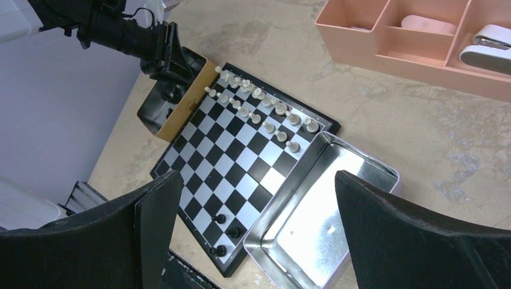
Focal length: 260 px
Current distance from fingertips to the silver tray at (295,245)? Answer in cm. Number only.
24.8
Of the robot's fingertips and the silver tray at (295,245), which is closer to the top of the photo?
the robot's fingertips
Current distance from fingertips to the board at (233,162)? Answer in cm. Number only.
29.7
